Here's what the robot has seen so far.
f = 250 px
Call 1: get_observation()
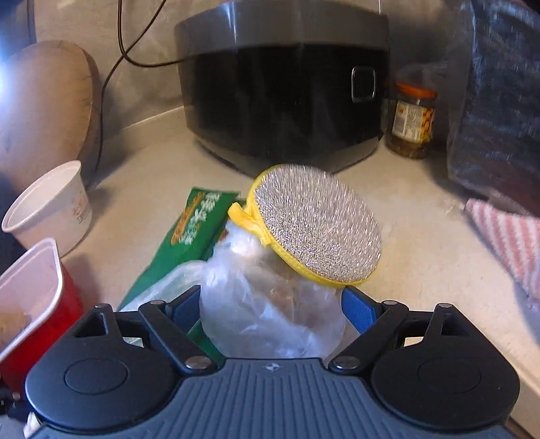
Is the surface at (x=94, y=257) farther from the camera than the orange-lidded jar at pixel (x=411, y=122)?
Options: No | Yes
No
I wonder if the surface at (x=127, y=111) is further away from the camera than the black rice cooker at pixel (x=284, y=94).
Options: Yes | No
Yes
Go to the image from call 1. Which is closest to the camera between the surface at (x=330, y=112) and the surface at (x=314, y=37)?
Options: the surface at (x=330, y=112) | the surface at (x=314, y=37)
the surface at (x=314, y=37)
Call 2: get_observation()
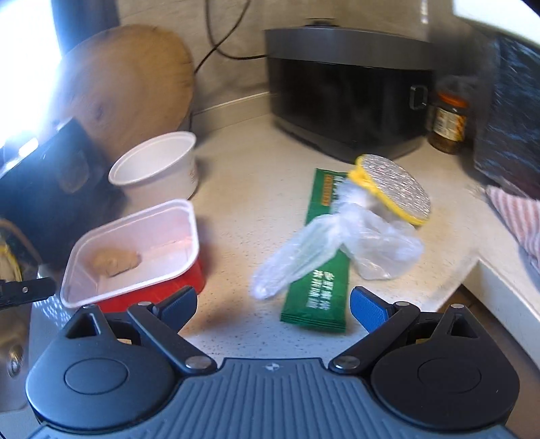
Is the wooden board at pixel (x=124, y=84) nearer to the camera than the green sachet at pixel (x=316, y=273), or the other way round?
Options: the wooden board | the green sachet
the green sachet
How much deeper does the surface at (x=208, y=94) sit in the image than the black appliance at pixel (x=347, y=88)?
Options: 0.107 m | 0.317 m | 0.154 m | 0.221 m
0.221 m
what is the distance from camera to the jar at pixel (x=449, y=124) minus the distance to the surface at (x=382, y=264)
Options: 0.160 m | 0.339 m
0.160 m
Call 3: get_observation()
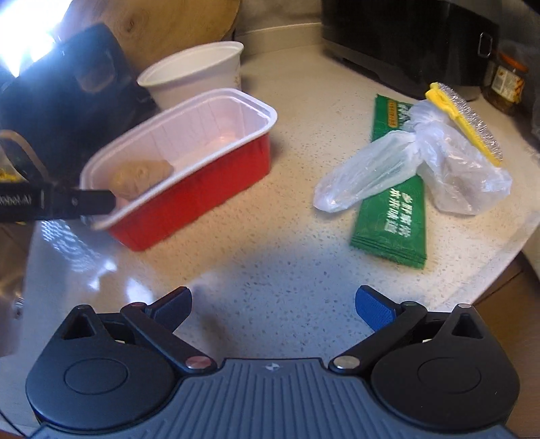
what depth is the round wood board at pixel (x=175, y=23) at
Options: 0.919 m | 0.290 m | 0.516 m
0.290 m
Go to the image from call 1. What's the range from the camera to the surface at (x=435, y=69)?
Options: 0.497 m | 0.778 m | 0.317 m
0.317 m
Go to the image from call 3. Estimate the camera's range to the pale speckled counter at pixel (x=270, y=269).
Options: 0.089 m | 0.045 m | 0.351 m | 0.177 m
0.177 m
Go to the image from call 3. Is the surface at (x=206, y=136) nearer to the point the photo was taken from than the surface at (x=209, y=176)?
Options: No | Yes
No
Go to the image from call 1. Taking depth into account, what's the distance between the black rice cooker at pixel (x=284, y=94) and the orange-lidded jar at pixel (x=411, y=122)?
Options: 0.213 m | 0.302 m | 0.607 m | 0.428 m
0.213 m
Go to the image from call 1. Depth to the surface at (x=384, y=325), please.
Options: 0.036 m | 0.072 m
0.072 m
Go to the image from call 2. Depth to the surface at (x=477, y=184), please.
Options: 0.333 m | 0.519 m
0.333 m
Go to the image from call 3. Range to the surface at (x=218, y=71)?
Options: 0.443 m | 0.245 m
0.245 m
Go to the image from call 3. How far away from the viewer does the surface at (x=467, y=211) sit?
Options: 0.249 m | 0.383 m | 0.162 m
0.162 m
